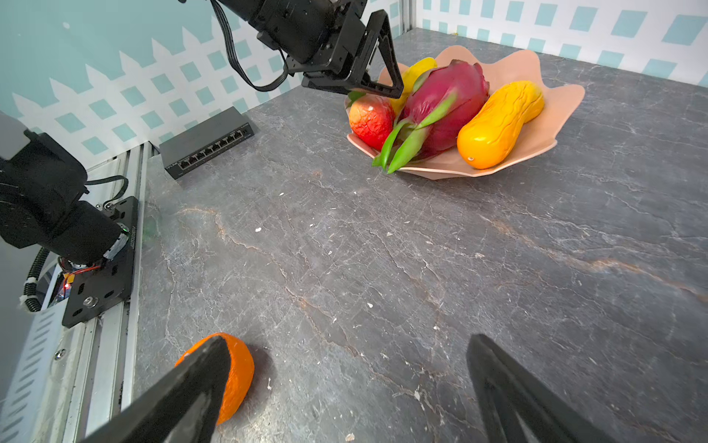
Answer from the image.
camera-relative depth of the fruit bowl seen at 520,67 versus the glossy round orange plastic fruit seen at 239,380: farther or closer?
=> farther
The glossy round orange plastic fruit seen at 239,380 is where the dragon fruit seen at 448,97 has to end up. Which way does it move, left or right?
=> left
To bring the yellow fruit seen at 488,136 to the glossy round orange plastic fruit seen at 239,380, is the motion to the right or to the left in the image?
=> left
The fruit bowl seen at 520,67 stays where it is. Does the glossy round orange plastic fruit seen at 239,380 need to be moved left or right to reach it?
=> right
